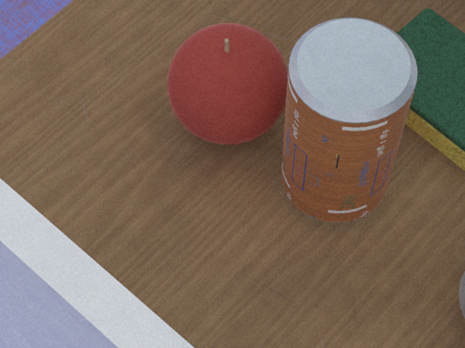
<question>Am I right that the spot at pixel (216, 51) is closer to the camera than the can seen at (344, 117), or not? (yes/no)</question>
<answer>no</answer>
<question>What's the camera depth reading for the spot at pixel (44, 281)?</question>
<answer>Roughly 0.389 metres.</answer>
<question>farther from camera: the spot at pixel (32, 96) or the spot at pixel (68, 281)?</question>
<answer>That would be the spot at pixel (32, 96).</answer>
